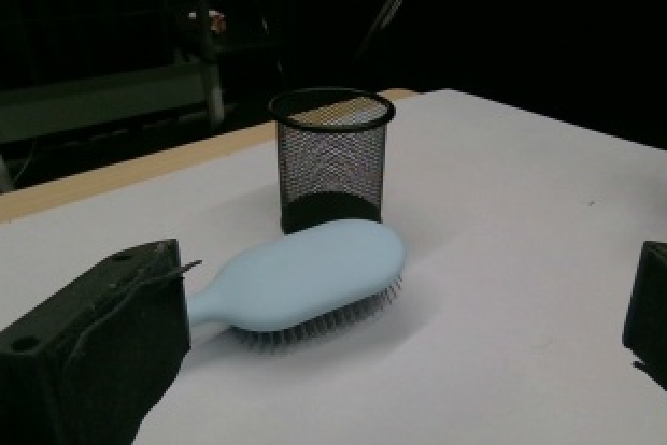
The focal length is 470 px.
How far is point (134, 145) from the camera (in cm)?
195.7
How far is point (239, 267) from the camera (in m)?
0.27
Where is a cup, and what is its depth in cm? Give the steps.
Position in the image: (349, 185)
Endpoints: (279, 162), (384, 152)
Size in pixels = sqrt((384 - 279)^2 + (162 - 152)^2) = 105 px
True size: about 7.5 cm
Depth = focal length * true size / size in pixels = 470 * 7.5 / 105 = 33.6 cm
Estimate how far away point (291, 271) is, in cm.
26.4
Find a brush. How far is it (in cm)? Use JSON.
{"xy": [315, 280], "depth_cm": 26.1}
